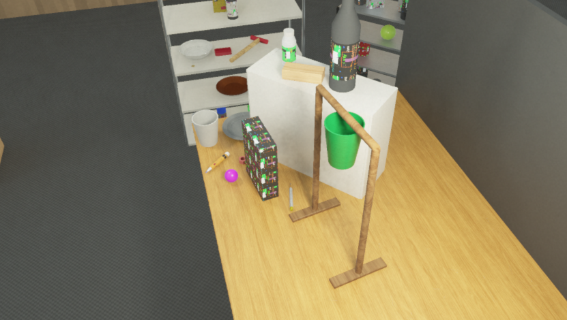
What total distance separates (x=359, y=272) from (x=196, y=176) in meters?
1.617

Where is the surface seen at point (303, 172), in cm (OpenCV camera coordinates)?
(6.6, 4.1, 157.8)

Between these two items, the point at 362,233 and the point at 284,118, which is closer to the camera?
the point at 362,233

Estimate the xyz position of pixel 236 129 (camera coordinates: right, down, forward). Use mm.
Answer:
(-170, -112, 1756)

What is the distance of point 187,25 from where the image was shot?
246.5 centimetres

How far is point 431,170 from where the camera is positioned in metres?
1.582

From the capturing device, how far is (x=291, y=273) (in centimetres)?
129.8

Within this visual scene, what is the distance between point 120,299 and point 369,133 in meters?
1.440

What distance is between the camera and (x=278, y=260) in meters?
1.330

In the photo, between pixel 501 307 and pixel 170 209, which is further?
pixel 170 209

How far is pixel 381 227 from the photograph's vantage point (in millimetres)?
1409

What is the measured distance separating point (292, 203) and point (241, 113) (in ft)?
1.603

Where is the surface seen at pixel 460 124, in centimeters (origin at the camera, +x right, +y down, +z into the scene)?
(56.0, -11.3, 153.6)

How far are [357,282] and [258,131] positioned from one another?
19.81 inches

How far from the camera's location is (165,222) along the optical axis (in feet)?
8.120

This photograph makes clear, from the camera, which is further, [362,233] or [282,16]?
[282,16]

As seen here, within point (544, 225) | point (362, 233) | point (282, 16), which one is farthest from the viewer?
point (282, 16)

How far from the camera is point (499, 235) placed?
4.528 feet

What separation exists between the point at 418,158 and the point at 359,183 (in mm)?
291

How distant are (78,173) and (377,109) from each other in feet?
6.703

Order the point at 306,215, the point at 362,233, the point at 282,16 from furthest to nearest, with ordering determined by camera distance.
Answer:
1. the point at 282,16
2. the point at 306,215
3. the point at 362,233

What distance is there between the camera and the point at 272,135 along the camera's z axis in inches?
61.54

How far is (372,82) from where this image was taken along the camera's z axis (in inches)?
54.95
